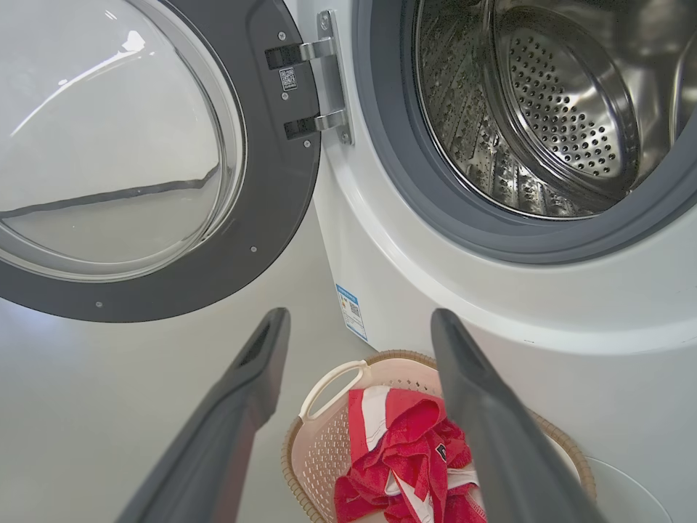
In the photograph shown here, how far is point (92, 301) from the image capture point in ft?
1.35

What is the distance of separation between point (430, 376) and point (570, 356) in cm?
17.8

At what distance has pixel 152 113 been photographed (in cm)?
34.2

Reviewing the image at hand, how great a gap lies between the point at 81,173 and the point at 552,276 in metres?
0.45

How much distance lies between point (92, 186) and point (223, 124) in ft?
0.48

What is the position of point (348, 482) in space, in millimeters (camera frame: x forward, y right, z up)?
(409, 1, -256)

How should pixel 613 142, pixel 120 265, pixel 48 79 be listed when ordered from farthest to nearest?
pixel 613 142 → pixel 120 265 → pixel 48 79

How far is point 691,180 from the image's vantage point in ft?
0.63

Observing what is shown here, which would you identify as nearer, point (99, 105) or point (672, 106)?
point (99, 105)

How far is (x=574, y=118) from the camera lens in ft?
1.69

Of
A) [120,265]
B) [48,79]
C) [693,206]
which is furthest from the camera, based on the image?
[120,265]

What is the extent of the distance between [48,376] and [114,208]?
0.57m

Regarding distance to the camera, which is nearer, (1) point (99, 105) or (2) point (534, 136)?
(1) point (99, 105)

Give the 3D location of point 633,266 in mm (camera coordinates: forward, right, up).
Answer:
(240, 197, -3)

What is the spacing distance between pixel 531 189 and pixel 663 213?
35.8 cm

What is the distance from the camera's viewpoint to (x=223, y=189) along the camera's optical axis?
40.0 cm

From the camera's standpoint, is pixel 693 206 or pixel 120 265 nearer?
pixel 693 206

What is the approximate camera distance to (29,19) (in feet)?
0.91

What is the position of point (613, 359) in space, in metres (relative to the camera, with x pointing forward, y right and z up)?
(0.264, 0.201, -0.074)

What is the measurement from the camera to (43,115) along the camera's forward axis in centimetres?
31.2

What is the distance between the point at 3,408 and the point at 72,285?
1.569 ft

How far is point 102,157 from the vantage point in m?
0.34

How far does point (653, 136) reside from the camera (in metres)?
0.44
